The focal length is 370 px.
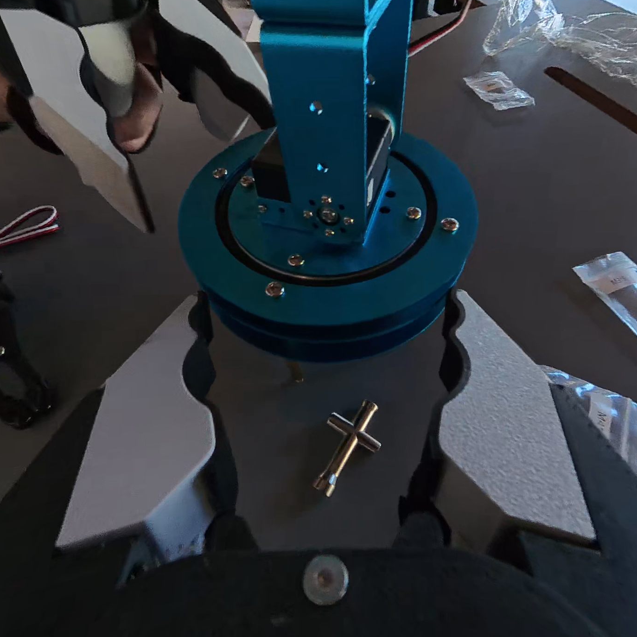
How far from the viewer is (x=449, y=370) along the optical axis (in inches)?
4.09

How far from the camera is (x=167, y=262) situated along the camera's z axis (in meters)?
0.241

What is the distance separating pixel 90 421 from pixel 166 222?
20.8 centimetres

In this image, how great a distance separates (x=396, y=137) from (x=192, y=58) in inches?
4.62

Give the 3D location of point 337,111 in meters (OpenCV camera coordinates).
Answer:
(0.005, -0.051, 0.093)

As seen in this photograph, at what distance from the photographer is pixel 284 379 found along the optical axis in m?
0.192

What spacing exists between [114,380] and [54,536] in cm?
3.7

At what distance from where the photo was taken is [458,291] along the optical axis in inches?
4.84

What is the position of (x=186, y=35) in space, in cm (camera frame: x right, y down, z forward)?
(-6.3, -13.6, 18.3)

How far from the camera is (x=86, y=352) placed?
207mm

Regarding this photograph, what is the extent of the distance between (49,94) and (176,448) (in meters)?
0.158

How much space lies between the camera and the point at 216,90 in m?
0.205

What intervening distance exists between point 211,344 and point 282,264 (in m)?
0.091

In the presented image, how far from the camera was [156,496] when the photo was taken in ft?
0.215

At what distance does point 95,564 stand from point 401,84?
15.9 centimetres

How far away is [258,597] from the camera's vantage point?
49 mm

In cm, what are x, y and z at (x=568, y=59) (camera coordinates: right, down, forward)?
(24.5, -25.4, 35.8)

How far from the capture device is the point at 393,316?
0.123 metres
